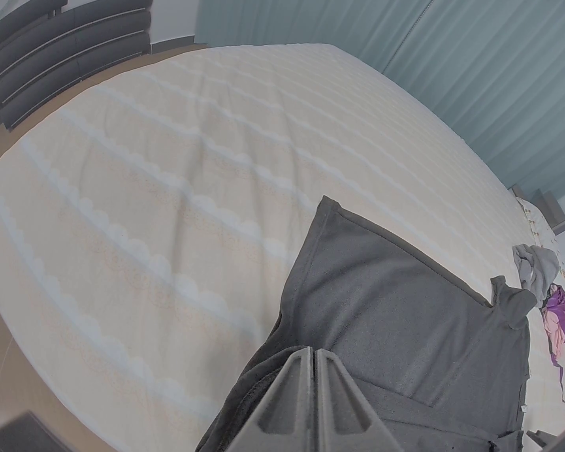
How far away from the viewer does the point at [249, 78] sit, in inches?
15.2 in.
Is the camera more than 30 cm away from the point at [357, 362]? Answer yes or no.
No.
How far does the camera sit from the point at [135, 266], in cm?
15.8 cm.
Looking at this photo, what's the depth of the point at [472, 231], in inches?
13.8 in.
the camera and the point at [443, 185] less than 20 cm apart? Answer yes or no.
No.
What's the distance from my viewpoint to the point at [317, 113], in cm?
37.3 cm.
